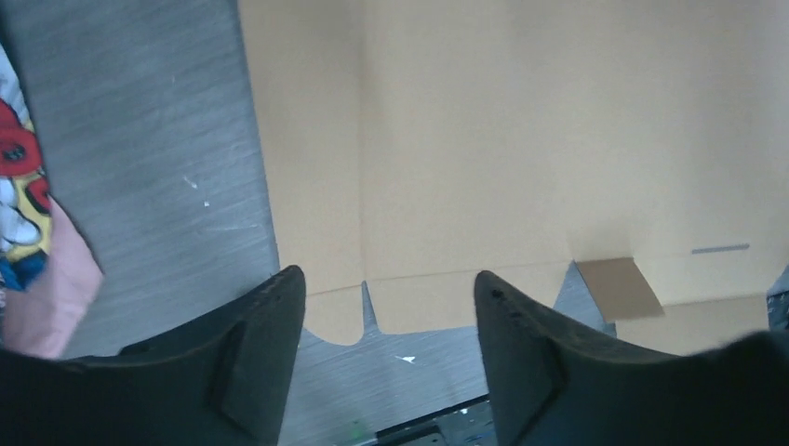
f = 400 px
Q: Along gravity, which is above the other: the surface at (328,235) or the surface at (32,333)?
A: The surface at (32,333).
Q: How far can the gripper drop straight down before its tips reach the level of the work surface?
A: 13.1 centimetres.
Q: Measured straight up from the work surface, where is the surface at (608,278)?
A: 1.7 centimetres.
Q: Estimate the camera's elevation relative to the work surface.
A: 24.5 centimetres.
